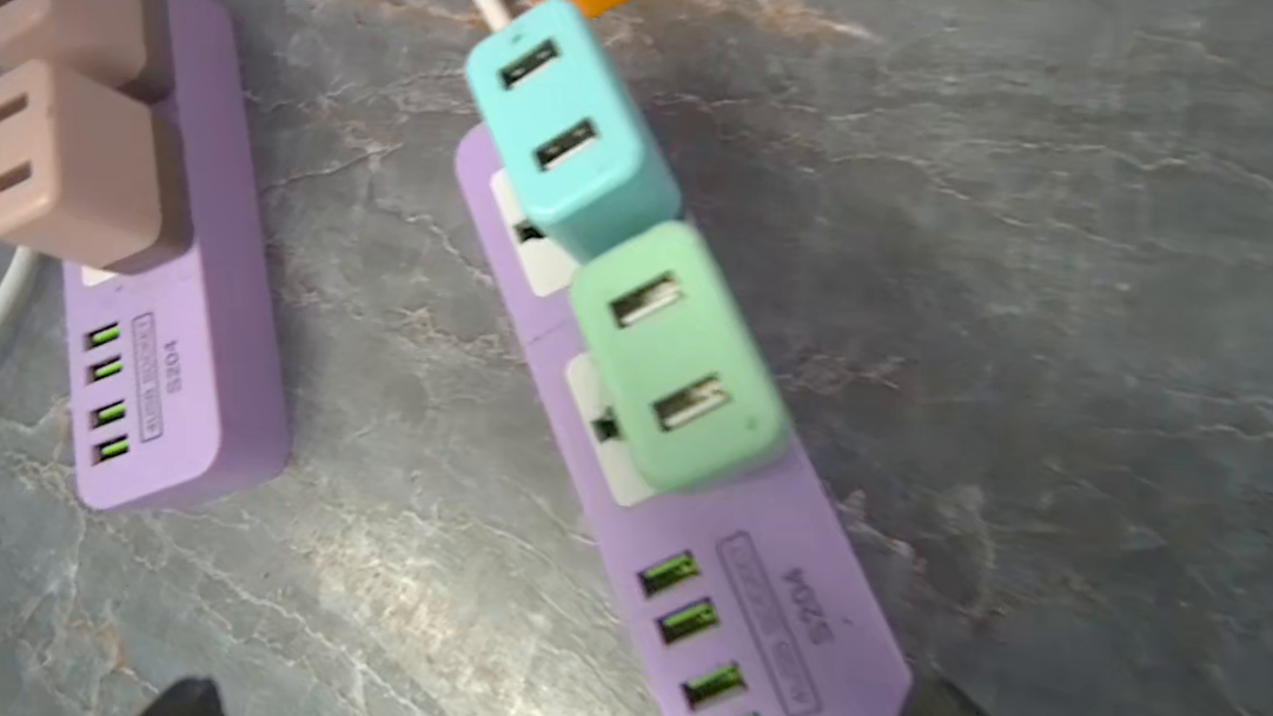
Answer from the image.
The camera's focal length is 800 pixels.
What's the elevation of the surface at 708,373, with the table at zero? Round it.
3 inches.

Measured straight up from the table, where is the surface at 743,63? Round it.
0 inches.

